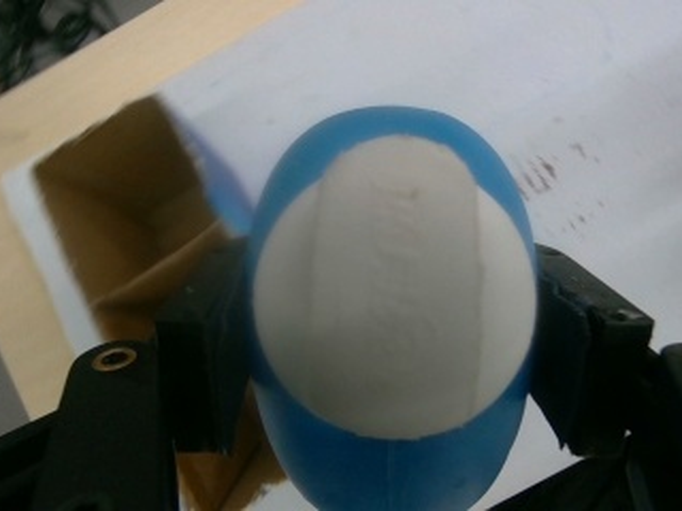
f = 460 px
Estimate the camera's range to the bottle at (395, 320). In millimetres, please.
67

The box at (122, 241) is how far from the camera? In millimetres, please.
366

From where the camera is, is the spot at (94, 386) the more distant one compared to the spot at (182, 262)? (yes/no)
no

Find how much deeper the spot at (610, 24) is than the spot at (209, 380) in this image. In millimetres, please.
366

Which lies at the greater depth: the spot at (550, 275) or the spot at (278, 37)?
spot at (278, 37)

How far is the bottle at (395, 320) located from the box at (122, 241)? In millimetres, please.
350

